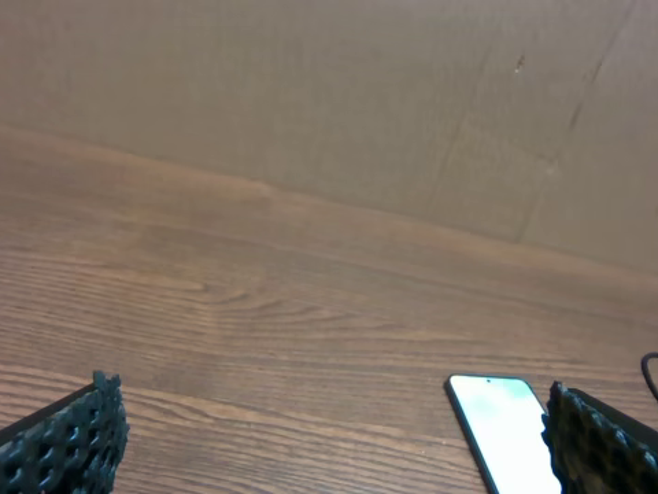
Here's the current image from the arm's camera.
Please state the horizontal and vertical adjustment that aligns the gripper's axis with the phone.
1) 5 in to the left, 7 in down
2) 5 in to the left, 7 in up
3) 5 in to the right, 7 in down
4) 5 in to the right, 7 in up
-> 3)
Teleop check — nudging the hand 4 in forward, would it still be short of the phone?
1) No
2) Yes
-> 2)
